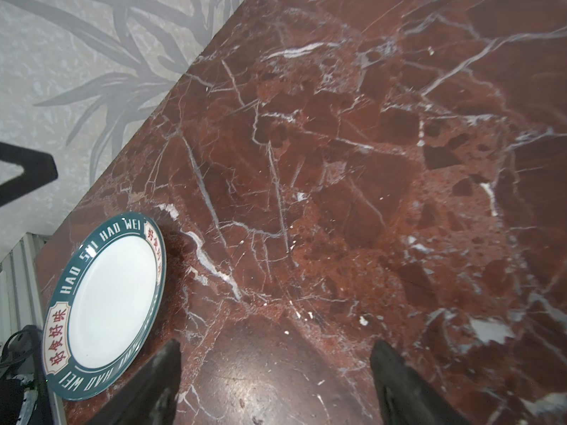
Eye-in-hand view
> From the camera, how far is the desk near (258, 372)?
20.3 cm.
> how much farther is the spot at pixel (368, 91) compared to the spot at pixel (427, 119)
3.9 cm.
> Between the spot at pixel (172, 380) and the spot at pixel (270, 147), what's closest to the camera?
The spot at pixel (172, 380).
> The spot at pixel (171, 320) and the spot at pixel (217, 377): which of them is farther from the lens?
The spot at pixel (171, 320).
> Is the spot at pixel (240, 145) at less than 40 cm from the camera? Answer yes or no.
Yes.
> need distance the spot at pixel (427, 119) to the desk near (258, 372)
26.7 cm.
